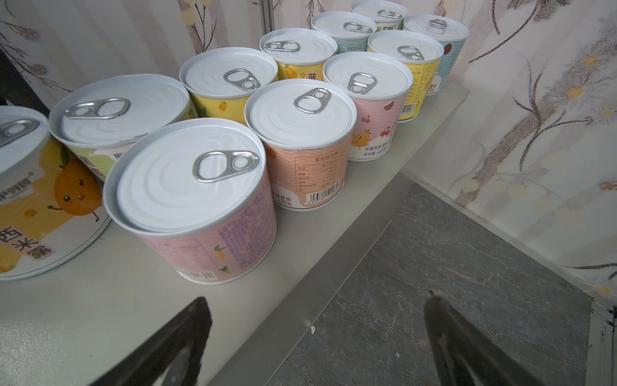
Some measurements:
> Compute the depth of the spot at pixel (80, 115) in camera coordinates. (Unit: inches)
5.2 inches.
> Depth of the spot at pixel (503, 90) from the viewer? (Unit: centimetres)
46.3 centimetres.
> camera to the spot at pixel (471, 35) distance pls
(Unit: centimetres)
45.3 centimetres.
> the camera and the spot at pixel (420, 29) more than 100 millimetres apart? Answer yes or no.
Yes.
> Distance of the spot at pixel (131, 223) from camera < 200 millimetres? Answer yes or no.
Yes.
